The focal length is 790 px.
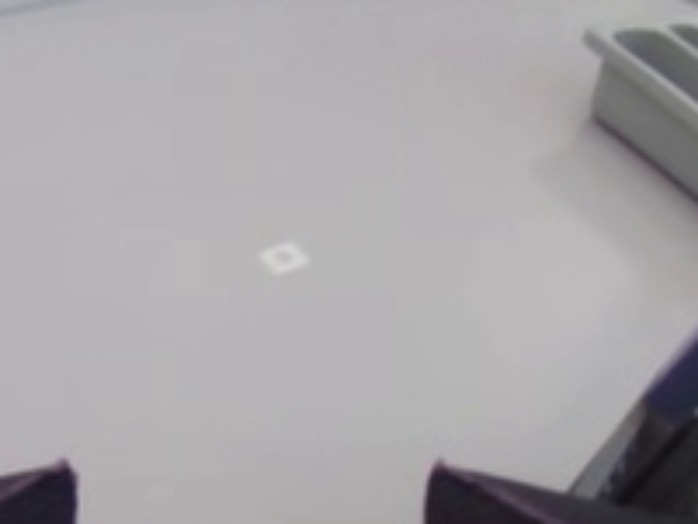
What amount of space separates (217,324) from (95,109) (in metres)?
0.157

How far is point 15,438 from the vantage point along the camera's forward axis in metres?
0.241

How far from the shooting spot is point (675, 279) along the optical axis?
0.393 m

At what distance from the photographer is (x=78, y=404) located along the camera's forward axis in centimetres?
25.8

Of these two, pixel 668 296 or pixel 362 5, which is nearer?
pixel 668 296

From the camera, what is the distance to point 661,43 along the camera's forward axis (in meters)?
0.506

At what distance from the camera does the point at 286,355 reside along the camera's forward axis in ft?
0.972

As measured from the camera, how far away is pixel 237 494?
24.8 cm

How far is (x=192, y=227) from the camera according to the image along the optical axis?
33.6 cm

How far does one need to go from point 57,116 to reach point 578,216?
0.907 ft

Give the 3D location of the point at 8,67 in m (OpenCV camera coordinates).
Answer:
(-0.186, -0.111, 0.400)

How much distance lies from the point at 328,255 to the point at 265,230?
0.030m

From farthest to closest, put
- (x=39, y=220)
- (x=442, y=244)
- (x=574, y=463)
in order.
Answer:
1. (x=442, y=244)
2. (x=39, y=220)
3. (x=574, y=463)

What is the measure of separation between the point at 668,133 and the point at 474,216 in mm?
158

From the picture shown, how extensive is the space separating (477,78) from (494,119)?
0.051 metres

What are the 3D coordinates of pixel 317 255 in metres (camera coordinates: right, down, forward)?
(-0.013, -0.003, 0.341)

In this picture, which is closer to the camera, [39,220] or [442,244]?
[39,220]

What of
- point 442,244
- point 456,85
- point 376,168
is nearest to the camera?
point 442,244

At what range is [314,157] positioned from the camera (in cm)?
39.4

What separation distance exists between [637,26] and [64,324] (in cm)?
41.7

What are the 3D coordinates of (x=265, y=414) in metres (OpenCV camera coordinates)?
(-0.029, 0.054, 0.274)

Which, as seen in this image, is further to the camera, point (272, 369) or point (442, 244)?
point (442, 244)

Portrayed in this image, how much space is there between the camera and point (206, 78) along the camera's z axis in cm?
42.9
